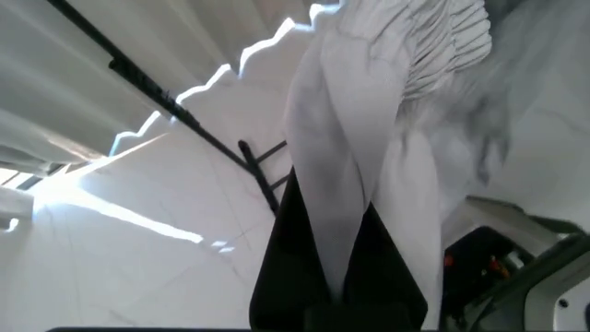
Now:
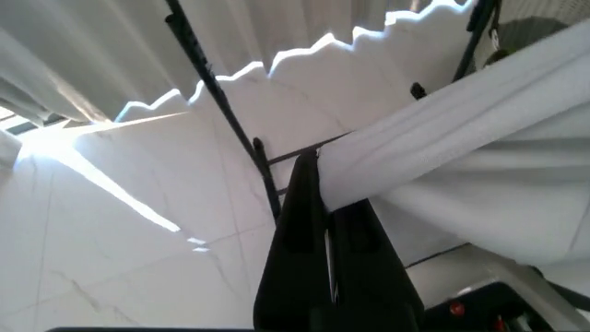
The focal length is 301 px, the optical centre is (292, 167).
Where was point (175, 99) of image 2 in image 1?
[159, 120]
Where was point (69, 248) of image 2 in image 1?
[99, 281]
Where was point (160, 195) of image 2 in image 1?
[167, 215]
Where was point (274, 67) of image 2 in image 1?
[242, 66]
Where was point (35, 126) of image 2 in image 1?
[40, 178]
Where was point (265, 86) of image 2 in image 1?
[237, 87]
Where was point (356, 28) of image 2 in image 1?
[313, 6]
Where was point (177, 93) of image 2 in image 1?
[159, 115]
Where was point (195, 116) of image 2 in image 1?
[181, 133]
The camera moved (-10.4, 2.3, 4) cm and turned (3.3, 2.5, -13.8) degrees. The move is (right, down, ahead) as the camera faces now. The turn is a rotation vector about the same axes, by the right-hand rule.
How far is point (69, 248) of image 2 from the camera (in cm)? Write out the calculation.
In image 1: (99, 281)
Lens distortion: small
Without the rotation = (99, 281) rotated by (-3.3, -2.5, 13.8) degrees = (51, 251)
Shift in x = 51 - 69 = -18 px
Pixels from centre = 51 - 292 = -241 px
Depth = (focal length · move right - pixels from centre · move ahead) / shift = (301 · (-10.4) - (-241) · 4) / (-18) = (-3130.4 - (-964)) / (-18) = -2166.4 / (-18) = 120.4 cm
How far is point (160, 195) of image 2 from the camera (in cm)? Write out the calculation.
In image 1: (167, 215)
Lens distortion: small
Without the rotation = (167, 215) rotated by (-3.3, -2.5, 13.8) degrees = (140, 200)
Shift in x = 140 - 160 = -20 px
Pixels from centre = 140 - 292 = -152 px
Depth = (focal length · move right - pixels from centre · move ahead) / shift = (301 · (-10.4) - (-152) · 4) / (-20) = (-3130.4 - (-608)) / (-20) = -2522.4 / (-20) = 126.1 cm
